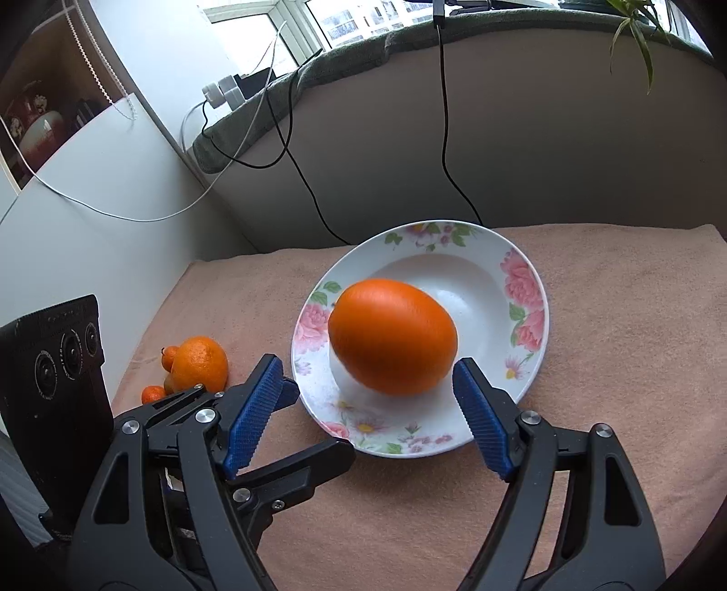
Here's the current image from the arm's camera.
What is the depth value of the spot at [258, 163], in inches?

Roughly 16.2 inches.

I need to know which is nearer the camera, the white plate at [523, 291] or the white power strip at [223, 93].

The white plate is closer to the camera.

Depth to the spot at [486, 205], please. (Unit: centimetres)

The camera is 35.1 centimetres from the spot at [486, 205].

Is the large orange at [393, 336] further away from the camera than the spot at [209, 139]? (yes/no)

no

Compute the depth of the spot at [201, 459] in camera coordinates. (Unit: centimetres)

Roughly 5.2 centimetres.

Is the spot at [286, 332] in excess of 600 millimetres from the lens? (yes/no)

no

